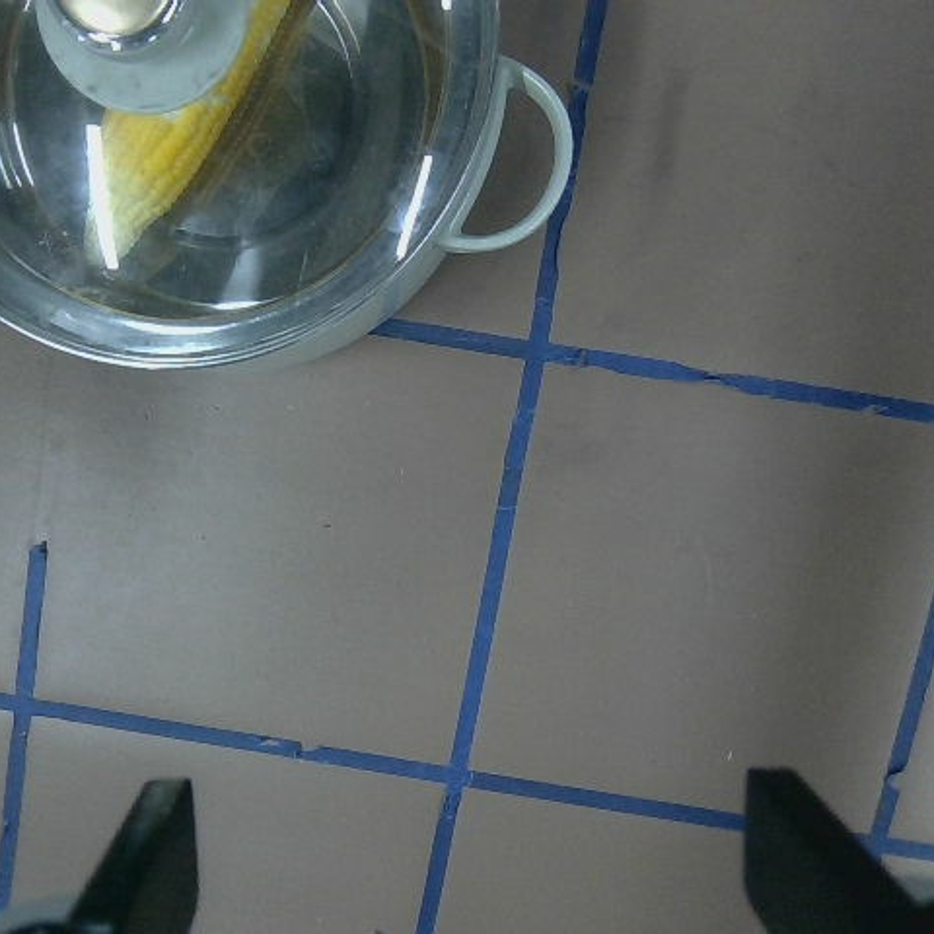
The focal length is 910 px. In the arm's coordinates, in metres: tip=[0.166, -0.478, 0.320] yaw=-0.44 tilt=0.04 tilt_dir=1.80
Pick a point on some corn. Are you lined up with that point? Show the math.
Corn: at (156, 154)
Going straight down, the gripper lands at: (438, 529)
Error right in the image ≈ -0.116 m
Error up in the image ≈ 0.173 m
Image right, in the arm's axes = (cos(yaw), sin(yaw)) = (cos(-0.44), sin(-0.44)) = (0.905, -0.426)
Image up, in the arm's axes = (-sin(yaw), cos(yaw)) = (0.426, 0.905)
Move = error right * image right + error up * image up = -0.116 * (0.905, -0.426) + 0.173 * (0.426, 0.905) = (-0.031, 0.206) m
Target = tip + move = (0.166, -0.478) + (-0.031, 0.206) = (0.135, -0.272) m
Distance to move = sqrt((-0.031)^2 + 0.206^2) = 0.208 m
Lined up (within 0.02 m)? 0.208 >= 0.02, so no
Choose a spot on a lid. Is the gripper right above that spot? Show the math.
Lid: at (213, 228)
Going straight down, the gripper lands at: (438, 529)
Error right in the image ≈ -0.102 m
Error up in the image ≈ 0.150 m
Image right, in the arm's axes = (cos(yaw), sin(yaw)) = (cos(-0.44), sin(-0.44)) = (0.905, -0.426)
Image up, in the arm's axes = (-sin(yaw), cos(yaw)) = (0.426, 0.905)
Move = error right * image right + error up * image up = -0.102 * (0.905, -0.426) + 0.150 * (0.426, 0.905) = (-0.028, 0.179) m
Target = tip + move = (0.166, -0.478) + (-0.028, 0.179) = (0.138, -0.299) m
Distance to move = sqrt((-0.028)^2 + 0.179^2) = 0.181 m
Lined up (within 0.02 m)? 0.181 >= 0.02, so no
